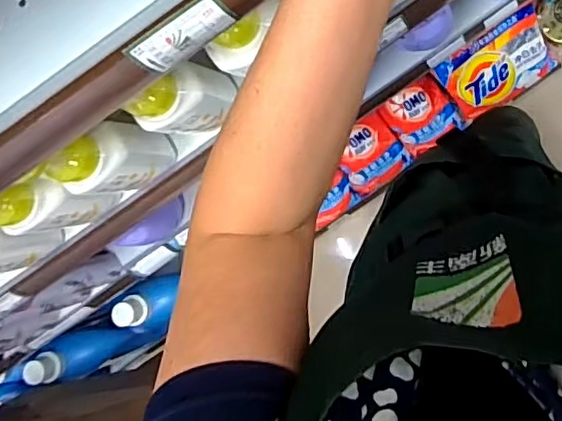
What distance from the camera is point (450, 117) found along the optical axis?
1.254 metres

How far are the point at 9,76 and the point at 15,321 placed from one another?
730 mm

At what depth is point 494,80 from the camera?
1.168 meters

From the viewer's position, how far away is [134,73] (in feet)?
1.213

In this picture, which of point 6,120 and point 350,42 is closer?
point 350,42

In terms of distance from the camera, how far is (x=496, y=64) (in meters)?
1.142

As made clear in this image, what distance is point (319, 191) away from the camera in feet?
1.154

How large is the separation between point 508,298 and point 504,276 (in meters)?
0.019

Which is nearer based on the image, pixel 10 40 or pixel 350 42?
pixel 350 42

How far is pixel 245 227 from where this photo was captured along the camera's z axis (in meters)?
0.335

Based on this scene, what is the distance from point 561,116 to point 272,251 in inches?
48.91

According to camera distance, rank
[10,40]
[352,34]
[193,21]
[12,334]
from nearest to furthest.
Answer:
[352,34]
[193,21]
[10,40]
[12,334]

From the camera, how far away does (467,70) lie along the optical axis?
45.24 inches

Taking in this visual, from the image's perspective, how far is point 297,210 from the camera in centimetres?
34.7

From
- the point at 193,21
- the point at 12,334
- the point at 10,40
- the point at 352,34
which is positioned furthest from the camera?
the point at 12,334

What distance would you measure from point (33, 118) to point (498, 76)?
103.0cm

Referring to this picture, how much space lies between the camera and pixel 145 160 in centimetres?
61.7

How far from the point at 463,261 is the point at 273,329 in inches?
4.46

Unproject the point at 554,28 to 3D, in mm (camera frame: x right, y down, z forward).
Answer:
(641, -428, 1179)

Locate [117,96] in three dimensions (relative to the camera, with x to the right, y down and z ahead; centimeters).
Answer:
(-9.8, -7.6, 38.6)

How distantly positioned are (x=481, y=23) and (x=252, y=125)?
2.190 feet

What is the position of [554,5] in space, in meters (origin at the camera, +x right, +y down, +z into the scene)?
(0.636, -0.479, 1.164)

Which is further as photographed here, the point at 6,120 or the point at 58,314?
the point at 58,314
